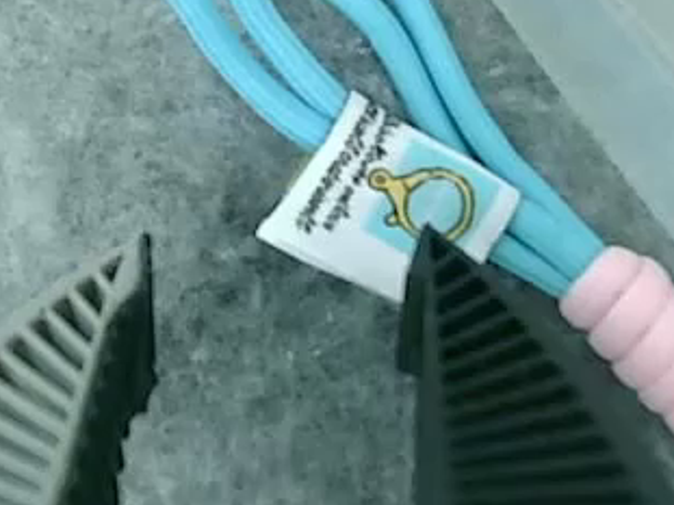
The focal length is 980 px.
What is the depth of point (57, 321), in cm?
11.2
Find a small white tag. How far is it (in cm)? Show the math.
Location: (378, 180)
Endpoints: (351, 280), (434, 140)
Apparent size = √((434 - 351)² + (280 - 140)²) = 163 px
Physical size ≈ 2.5 cm
Depth = focal length × physical size / apparent size = 980 × 2.5 / 163 = 15.0 cm
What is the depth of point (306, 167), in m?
0.15
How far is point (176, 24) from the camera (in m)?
0.16
